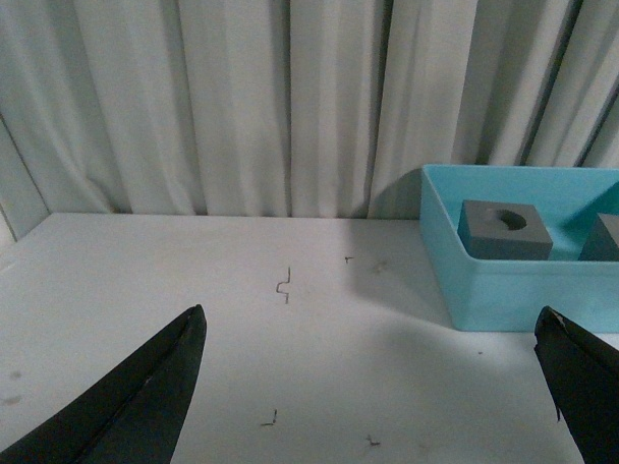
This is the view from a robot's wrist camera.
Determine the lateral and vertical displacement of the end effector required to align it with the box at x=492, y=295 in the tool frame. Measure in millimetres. 161 millimetres to the right, 198 millimetres down
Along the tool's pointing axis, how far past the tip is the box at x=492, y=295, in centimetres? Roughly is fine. 24 centimetres
